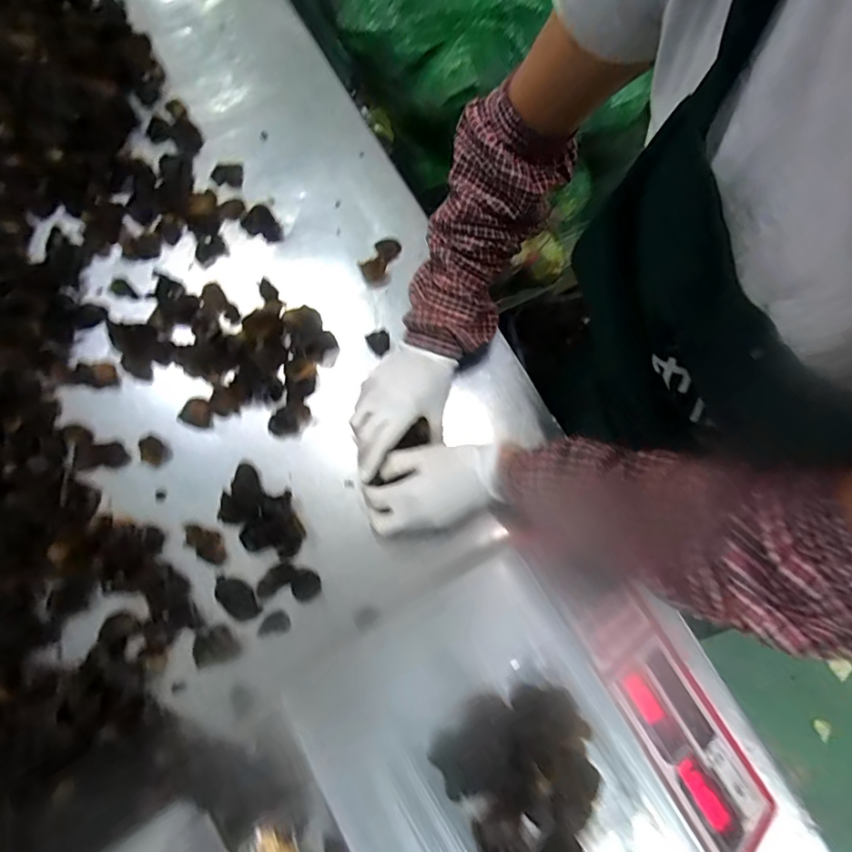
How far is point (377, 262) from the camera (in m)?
0.61
